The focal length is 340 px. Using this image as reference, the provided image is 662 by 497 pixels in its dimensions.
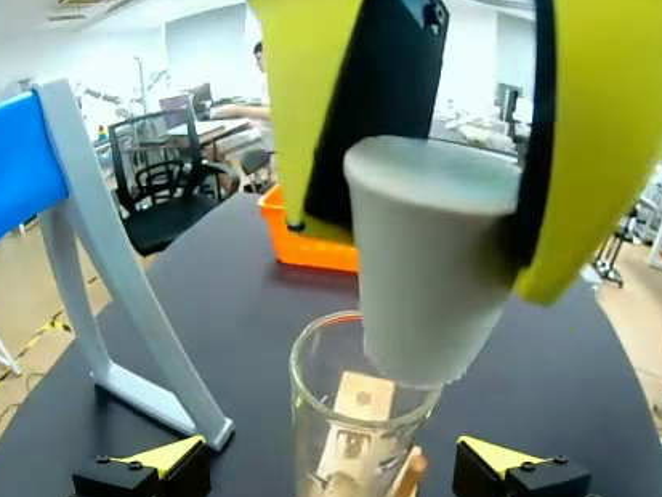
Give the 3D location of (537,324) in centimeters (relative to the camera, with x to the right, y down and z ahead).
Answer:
(25.7, 8.3, 35.9)

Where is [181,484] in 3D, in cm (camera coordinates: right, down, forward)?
(-4.3, 6.4, 7.2)

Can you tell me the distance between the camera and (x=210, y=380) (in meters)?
0.277

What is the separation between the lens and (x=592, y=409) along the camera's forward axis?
0.241m

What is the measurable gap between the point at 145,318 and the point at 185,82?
6.299 metres

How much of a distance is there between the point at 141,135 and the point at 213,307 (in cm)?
149.4

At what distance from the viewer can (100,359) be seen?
250 millimetres

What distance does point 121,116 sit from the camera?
2227mm

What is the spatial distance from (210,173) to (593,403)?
5.544 ft

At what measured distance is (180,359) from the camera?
0.593 feet

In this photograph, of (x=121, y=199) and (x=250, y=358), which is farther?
(x=121, y=199)

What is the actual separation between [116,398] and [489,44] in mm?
5542

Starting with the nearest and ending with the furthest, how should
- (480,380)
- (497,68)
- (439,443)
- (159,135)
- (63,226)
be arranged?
(63,226), (439,443), (480,380), (159,135), (497,68)

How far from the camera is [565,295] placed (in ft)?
1.380

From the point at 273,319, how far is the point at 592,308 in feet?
1.492

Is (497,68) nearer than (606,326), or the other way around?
(606,326)

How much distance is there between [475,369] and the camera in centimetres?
29.7

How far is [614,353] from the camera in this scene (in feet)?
1.020

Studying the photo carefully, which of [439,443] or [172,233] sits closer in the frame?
[439,443]

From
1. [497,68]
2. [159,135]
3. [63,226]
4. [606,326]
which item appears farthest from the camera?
[497,68]

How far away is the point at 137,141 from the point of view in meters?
1.438

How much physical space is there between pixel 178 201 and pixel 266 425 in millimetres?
1574

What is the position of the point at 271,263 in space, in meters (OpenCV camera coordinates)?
(-0.079, 0.020, 0.453)
